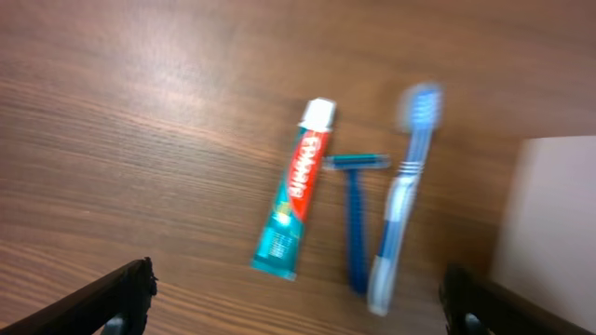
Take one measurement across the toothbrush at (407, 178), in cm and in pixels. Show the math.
Physical size ≈ 19.9 cm
Edges: (382, 314), (425, 83)
Apparent size = sqrt((425 - 382)^2 + (314 - 83)^2) = 235 px
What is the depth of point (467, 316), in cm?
8.2
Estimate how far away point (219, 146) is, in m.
0.252
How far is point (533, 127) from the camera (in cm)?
24.9
